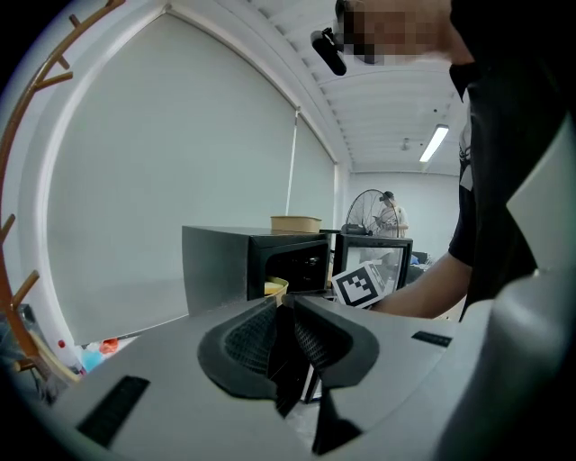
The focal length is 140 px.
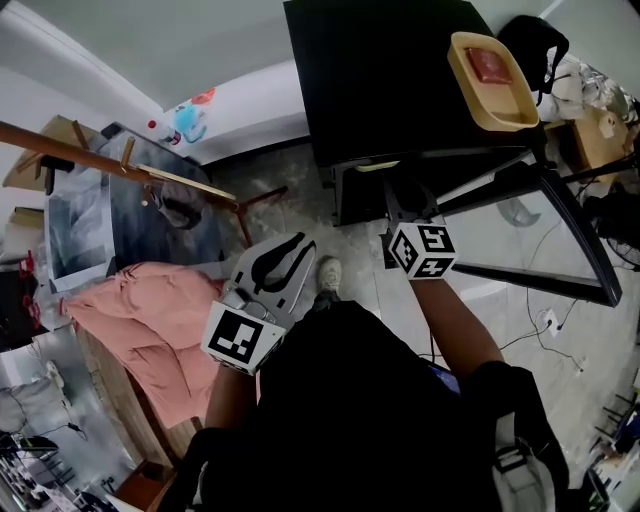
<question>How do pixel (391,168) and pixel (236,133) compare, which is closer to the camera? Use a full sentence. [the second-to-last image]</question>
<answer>Of pixel (236,133) and pixel (391,168), the one nearer the lens is pixel (236,133).</answer>
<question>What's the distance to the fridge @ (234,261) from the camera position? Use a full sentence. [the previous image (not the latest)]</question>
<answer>The depth of the fridge @ (234,261) is 19.4cm.</answer>
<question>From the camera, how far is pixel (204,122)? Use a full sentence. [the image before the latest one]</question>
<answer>Seen from the camera, pixel (204,122) lies at a depth of 63.2cm.</answer>
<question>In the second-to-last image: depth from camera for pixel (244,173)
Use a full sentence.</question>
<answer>In camera coordinates, pixel (244,173) has a depth of 95.4cm.</answer>
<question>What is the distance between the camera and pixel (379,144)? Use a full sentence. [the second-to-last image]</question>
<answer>The camera sees pixel (379,144) at a depth of 221.2cm.</answer>
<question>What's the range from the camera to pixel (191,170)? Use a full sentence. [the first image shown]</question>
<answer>The z-distance from the camera to pixel (191,170) is 64.2cm.</answer>
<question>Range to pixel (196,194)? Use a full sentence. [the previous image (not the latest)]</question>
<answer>Pixel (196,194) lies at roughly 69.4cm from the camera.</answer>
